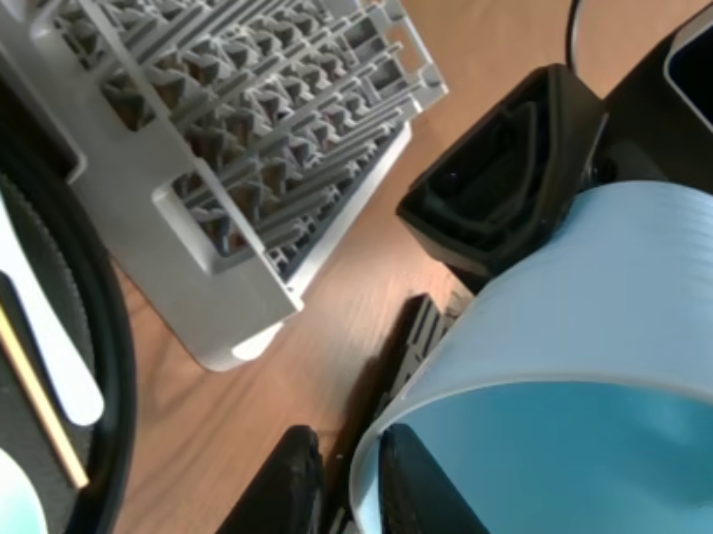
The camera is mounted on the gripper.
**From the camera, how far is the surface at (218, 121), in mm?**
468

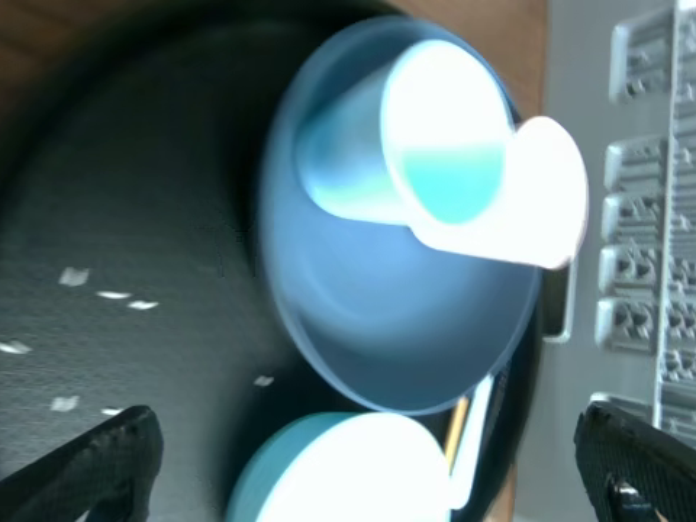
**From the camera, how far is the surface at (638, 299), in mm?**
330

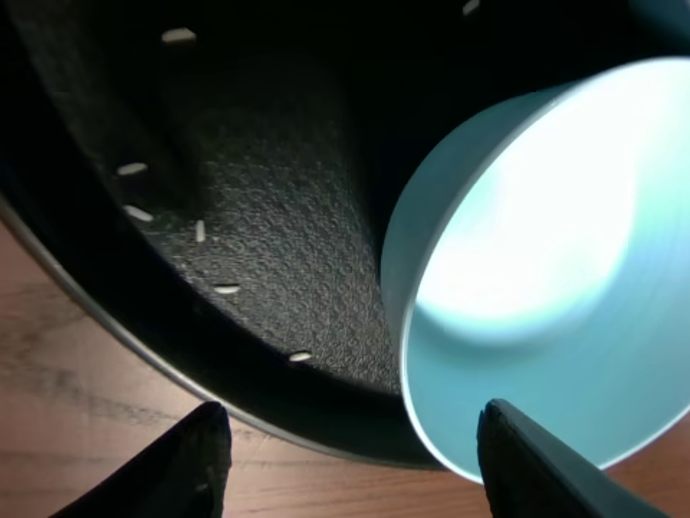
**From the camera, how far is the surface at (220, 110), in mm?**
117

